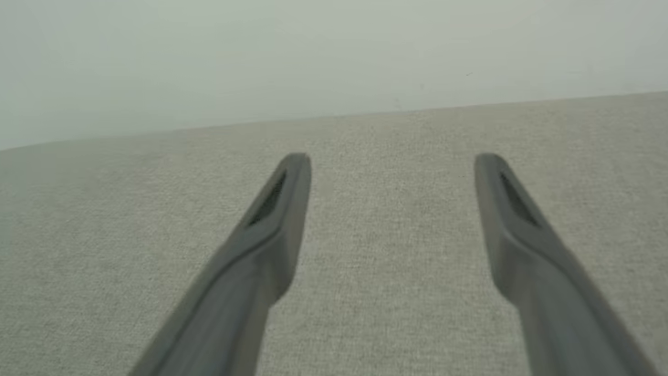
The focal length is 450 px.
measured depth of point (x=377, y=228) (metres) ... 0.309
point (x=381, y=2) vs point (x=183, y=314) depth delta (metres) ... 0.511
point (x=282, y=39)/point (x=82, y=101) closer to camera ... point (x=282, y=39)
point (x=391, y=285) depth estimate (metres) ... 0.266
